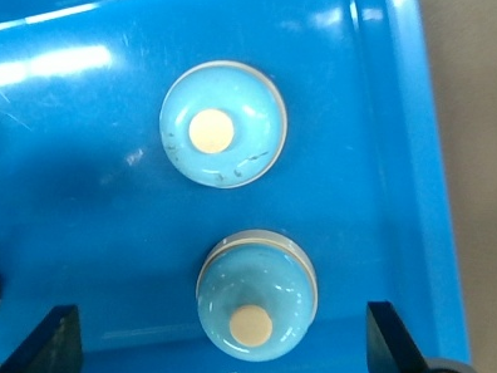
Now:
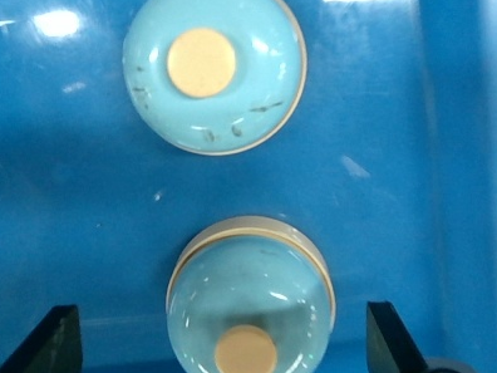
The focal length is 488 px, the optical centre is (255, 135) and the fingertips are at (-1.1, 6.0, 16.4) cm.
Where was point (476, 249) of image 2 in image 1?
[413, 249]
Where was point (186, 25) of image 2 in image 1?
[200, 106]
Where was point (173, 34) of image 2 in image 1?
[192, 112]
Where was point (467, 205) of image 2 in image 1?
[405, 217]
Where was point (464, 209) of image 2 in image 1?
[404, 220]
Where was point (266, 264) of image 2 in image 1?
[265, 263]
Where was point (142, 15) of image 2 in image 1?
[171, 97]
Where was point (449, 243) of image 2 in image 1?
[398, 245]
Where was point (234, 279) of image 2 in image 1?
[242, 274]
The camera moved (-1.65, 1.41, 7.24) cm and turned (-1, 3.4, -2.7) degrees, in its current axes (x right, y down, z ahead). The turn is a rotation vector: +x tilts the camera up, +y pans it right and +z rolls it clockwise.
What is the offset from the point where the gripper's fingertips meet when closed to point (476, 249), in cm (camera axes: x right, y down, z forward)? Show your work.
In image 1: (413, 249)
Lens distortion: small
With the camera's turn undone = (413, 249) rotated by (1, -3.4, 2.7) degrees = (376, 245)
Disparity in x = 376 - 476 = -100 px
Pixels from centre = 376 - 255 = 121 px
Depth = (focal length * move right - pixels from centre * move ahead) / disparity = (488 * (-1.65) - 121 * 7.24) / (-100) = (-805.2 - 876.04) / (-100) = -1681.24 / (-100) = 16.8 cm
Right of the camera = (x - centre x) * depth / focal length = (476 - 255) * 16.8 / 488 = 7.6 cm
Down from the camera = (y - centre y) * depth / focal length = (249 - 135) * 16.8 / 488 = 3.9 cm
From the fingertips = (right, down, depth) - fingertips = (7.6, 3.9, 16.8) - (-1.1, 6.0, 16.4) = (8.7, -2.1, 0.4) cm
Is that point where the fingertips would close? no
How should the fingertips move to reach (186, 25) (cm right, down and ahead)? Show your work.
In image 1: (200, 106)
Lens distortion: small
With the camera's turn undone = (200, 106) rotated by (1, -3.4, 2.7) degrees = (172, 94)
Disparity in y = 94 - 25 = 69 px
Pixels from centre = 94 - 135 = -41 px
Depth = (focal length * move down - pixels from centre * move ahead) / disparity = (488 * 1.41 - (-41) * 7.24) / 69 = (688.08 - (-296.84)) / 69 = 984.92 / 69 = 14.3 cm
Right of the camera = (x - centre x) * depth / focal length = (186 - 255) * 14.3 / 488 = -2.0 cm
Down from the camera = (y - centre y) * depth / focal length = (25 - 135) * 14.3 / 488 = -3.2 cm
From the fingertips = (right, down, depth) - fingertips = (-2.0, -3.2, 14.3) - (-1.1, 6.0, 16.4) = (-0.9, -9.2, -2.1) cm
Is that point where the fingertips would close? no
